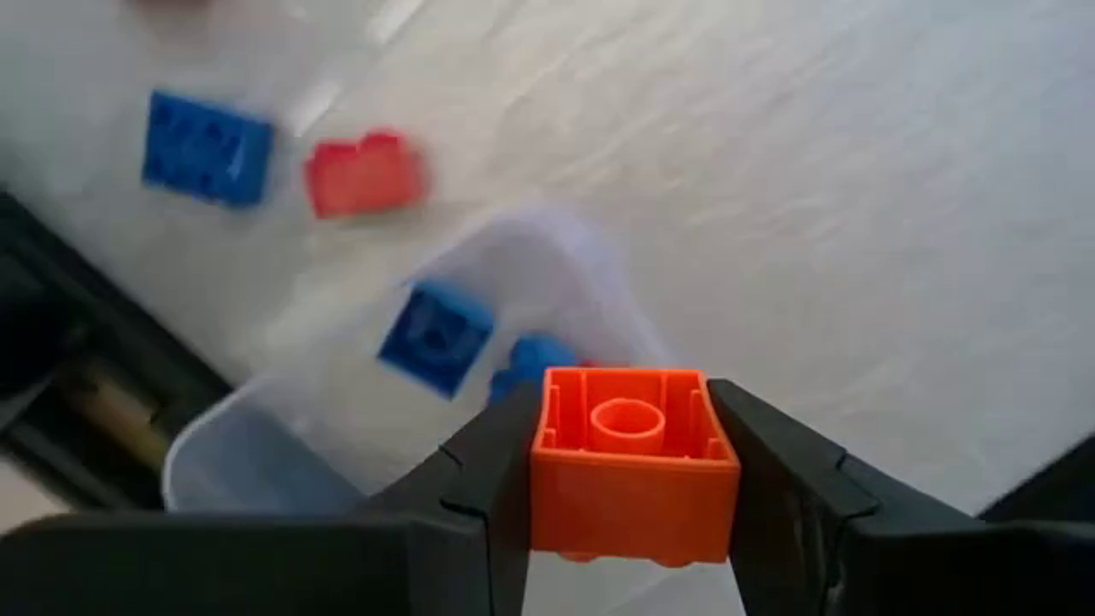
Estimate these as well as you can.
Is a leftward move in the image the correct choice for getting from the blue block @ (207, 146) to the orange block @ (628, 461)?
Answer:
no
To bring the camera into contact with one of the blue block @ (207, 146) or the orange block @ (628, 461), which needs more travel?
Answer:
the blue block
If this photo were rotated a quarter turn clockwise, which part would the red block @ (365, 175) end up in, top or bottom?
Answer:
top
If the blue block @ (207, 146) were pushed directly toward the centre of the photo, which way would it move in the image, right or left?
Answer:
right
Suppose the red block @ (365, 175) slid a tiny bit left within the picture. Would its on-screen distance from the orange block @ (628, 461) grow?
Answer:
yes
